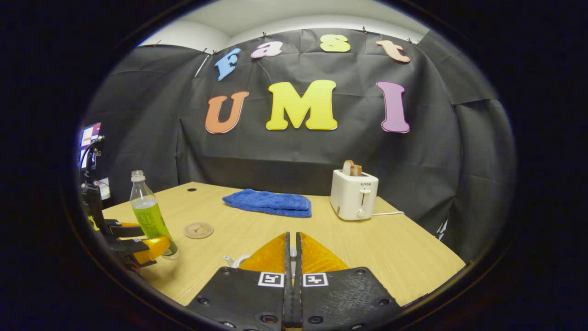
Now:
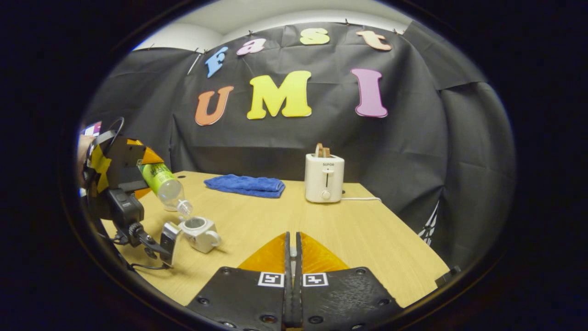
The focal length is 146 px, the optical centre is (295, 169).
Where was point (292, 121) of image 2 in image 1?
[316, 134]
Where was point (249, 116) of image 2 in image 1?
[268, 126]
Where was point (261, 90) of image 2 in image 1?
[282, 98]
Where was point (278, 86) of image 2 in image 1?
[301, 95]
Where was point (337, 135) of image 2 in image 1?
[363, 150]
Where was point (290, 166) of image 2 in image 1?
[314, 181]
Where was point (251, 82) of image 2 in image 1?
[271, 88]
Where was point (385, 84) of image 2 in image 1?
[407, 99]
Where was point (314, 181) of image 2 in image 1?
[349, 200]
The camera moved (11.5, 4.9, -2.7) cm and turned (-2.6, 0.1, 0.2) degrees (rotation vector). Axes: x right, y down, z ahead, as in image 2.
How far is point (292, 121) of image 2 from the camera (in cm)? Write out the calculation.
Same point in image 1: (316, 134)
Lens distortion: too large to triangulate
Estimated depth ≈ 68.4 cm
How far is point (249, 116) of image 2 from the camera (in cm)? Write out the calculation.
Same point in image 1: (268, 126)
Lens distortion: too large to triangulate
Estimated depth ≈ 73.5 cm
